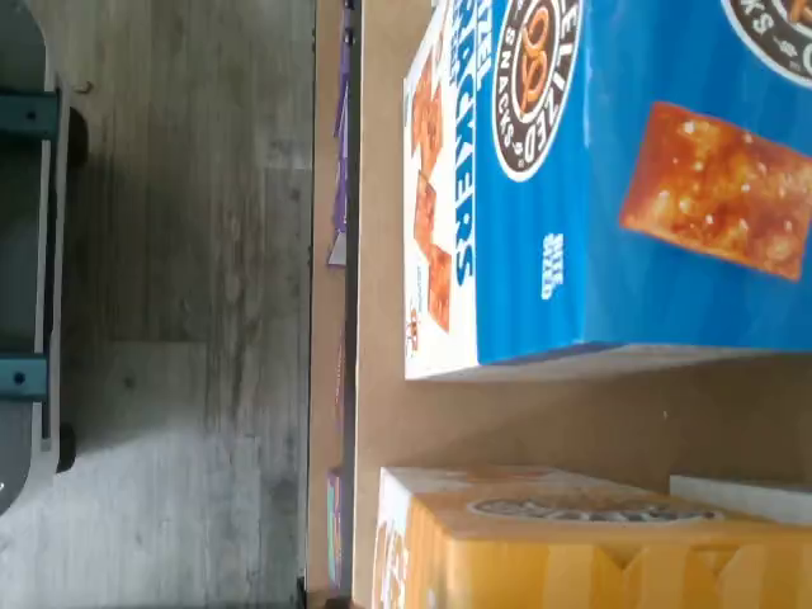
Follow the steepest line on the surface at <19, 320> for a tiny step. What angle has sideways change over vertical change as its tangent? 89°
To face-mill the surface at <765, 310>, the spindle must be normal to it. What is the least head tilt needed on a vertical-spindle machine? 3°
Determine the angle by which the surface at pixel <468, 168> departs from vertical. 2°
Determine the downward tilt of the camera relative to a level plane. 77°
